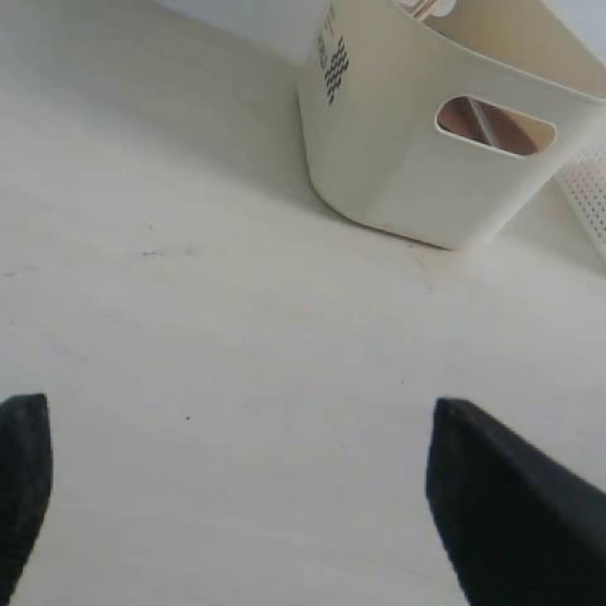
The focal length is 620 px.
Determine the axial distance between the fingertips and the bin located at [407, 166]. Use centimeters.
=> approximately 30.8 centimeters
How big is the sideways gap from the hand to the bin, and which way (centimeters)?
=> right 10.8 centimeters
